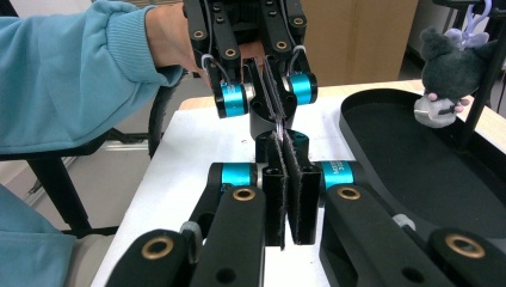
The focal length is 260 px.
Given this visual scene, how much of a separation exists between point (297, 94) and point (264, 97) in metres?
0.02

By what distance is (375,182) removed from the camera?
0.974 feet

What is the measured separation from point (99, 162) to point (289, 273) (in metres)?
1.73

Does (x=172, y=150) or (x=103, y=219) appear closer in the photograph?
(x=172, y=150)

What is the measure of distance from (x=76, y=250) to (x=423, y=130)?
2.017 feet

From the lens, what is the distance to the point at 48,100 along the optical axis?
11.86 inches

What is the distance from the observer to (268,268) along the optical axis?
25.0cm

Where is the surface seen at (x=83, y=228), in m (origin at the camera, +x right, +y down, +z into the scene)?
(-0.392, 0.194, 0.594)

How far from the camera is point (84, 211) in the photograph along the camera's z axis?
1.935ft

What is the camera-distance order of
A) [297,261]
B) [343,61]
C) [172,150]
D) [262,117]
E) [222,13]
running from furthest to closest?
[343,61], [172,150], [297,261], [222,13], [262,117]

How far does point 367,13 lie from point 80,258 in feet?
6.37

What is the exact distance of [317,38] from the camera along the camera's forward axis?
5.948 ft

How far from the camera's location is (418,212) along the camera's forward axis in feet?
0.94

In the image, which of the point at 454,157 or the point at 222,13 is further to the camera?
the point at 454,157

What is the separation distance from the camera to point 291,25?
0.488ft

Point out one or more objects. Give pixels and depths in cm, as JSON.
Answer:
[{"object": "dark plush toy", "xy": [446, 66], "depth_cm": 30.4}]

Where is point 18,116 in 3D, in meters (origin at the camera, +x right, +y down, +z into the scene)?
(-0.274, -0.032, 0.301)

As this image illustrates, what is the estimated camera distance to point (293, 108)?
13.1 centimetres
